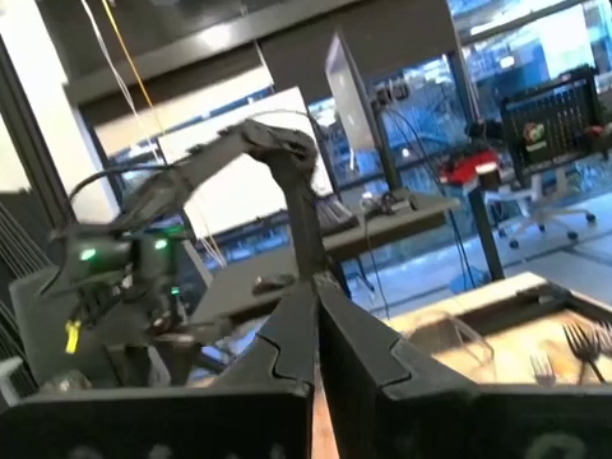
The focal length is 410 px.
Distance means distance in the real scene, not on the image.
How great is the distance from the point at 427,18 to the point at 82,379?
3.531m

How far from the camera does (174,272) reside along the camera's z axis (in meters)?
0.512

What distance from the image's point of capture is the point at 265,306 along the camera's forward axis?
3.557 feet

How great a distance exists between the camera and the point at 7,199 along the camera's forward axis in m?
2.681

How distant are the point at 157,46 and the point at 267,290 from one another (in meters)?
2.972

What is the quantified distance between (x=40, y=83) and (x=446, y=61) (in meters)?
3.335

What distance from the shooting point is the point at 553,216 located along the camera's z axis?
3528mm

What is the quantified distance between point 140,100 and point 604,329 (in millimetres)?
3573

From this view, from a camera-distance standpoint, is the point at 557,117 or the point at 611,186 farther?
the point at 611,186

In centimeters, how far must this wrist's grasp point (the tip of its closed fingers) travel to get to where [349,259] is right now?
99.4

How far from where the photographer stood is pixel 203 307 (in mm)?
1186

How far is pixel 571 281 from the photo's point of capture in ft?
8.467

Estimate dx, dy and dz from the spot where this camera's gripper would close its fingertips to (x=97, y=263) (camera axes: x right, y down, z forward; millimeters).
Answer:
(-242, 20, 347)

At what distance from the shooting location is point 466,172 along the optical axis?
250.8 centimetres

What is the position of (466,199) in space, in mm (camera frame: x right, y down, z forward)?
(967, -182, 2560)

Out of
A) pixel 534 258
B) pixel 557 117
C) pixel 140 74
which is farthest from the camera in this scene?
pixel 140 74

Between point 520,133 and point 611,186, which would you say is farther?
point 611,186

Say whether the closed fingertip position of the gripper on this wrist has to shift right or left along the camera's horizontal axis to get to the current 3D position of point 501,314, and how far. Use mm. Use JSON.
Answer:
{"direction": "right", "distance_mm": 326}

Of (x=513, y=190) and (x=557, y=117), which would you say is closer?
(x=557, y=117)

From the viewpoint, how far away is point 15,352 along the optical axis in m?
2.409

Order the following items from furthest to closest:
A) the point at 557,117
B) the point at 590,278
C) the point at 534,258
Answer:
the point at 534,258 > the point at 590,278 > the point at 557,117

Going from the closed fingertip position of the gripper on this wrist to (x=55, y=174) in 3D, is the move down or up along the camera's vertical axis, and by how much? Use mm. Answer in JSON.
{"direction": "up", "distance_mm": 106}

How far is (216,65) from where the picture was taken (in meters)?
3.394

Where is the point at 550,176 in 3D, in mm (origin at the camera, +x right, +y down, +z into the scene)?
(1889, -411, 3292)

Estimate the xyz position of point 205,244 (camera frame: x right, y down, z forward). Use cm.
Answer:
(-80.6, 11.7, 327.9)

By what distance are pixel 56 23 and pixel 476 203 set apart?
3.507 metres

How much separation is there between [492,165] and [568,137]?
0.362m
